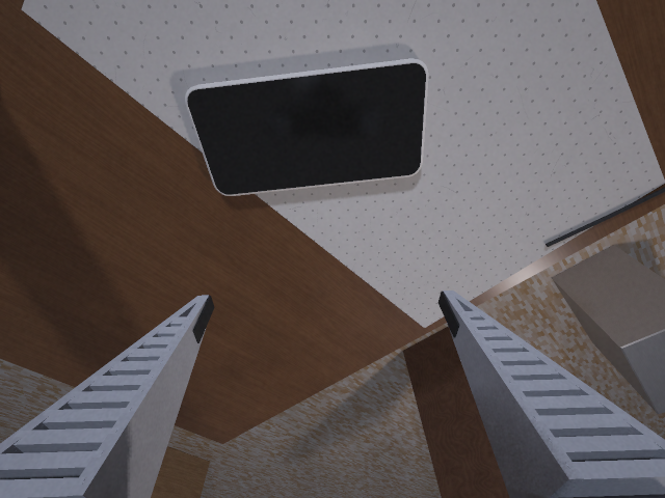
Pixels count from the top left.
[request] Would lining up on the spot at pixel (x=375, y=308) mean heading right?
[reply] Yes
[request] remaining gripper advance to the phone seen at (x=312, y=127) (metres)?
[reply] 0.118 m
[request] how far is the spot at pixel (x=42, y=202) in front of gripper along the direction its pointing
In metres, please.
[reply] 0.127 m
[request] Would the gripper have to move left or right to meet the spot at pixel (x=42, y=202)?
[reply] Left
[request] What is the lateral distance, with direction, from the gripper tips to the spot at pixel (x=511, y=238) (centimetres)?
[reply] Right: 15.4 cm
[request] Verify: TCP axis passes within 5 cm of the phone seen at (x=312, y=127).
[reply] Yes
